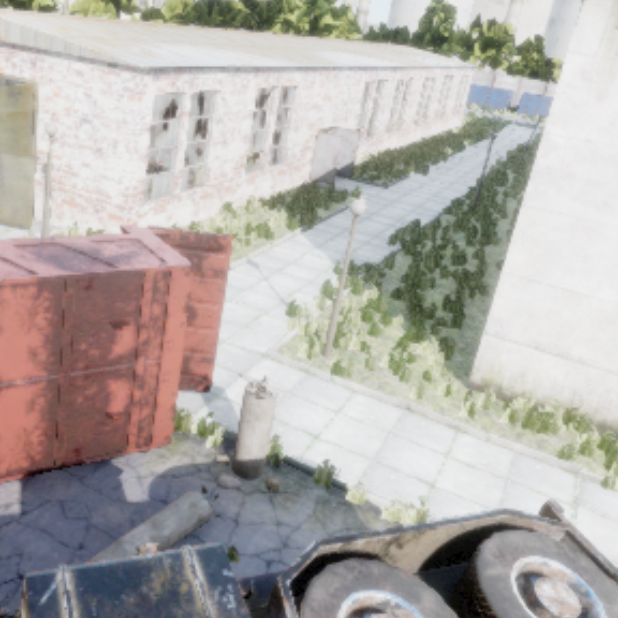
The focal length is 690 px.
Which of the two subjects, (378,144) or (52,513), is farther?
(378,144)

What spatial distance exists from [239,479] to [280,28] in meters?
53.5

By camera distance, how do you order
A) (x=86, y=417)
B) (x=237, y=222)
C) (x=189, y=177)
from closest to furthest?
(x=86, y=417)
(x=237, y=222)
(x=189, y=177)

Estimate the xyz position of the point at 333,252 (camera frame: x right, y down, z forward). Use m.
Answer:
(0.64, -1.85, 21.81)

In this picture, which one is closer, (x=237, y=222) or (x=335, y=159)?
(x=237, y=222)

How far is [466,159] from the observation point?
143 ft

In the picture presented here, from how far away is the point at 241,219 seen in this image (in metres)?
22.2

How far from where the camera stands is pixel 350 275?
65.6 ft

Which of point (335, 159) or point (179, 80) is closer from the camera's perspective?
point (179, 80)

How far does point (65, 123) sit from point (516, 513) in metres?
16.2

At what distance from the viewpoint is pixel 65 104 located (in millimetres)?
18045

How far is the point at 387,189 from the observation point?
1250 inches

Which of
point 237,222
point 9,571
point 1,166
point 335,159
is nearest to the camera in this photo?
point 9,571

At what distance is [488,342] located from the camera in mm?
14492

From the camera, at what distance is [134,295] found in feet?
30.8

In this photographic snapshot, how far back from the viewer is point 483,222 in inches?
1087

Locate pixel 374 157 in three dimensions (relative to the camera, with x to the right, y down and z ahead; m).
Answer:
(3.27, -8.20, 37.23)

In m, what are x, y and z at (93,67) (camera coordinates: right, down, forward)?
(-5.79, -6.48, 17.37)

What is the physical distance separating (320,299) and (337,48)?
25.8m

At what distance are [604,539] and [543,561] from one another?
5.77m

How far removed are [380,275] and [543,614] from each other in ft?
48.9

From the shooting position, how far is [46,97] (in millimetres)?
18217

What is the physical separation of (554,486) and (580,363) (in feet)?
8.99
